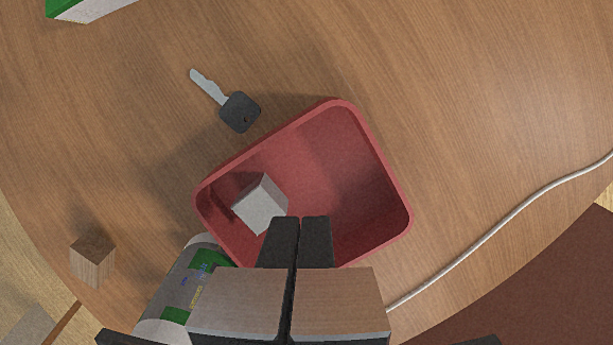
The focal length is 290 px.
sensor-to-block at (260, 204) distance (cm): 17.0
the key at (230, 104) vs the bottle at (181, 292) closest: bottle
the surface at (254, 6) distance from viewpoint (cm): 16.0
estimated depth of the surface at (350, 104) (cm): 14.4
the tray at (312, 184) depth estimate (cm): 19.2
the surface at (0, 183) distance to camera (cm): 19.7
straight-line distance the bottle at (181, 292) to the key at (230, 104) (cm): 11.8
